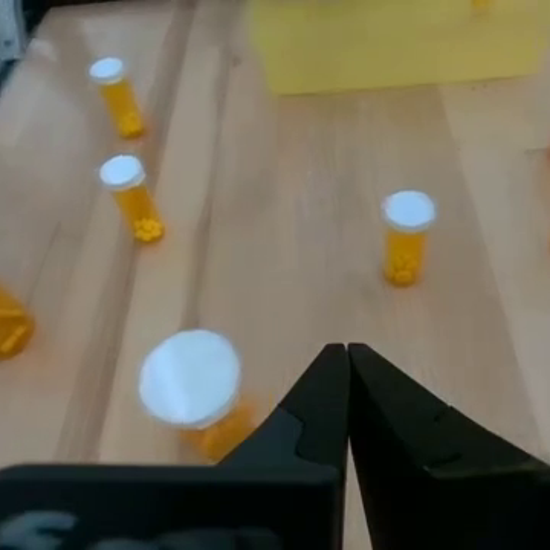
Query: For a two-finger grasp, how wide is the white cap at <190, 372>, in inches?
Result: Approx. 1.8in.
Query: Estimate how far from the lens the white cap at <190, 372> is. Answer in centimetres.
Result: Approx. 21.9cm.
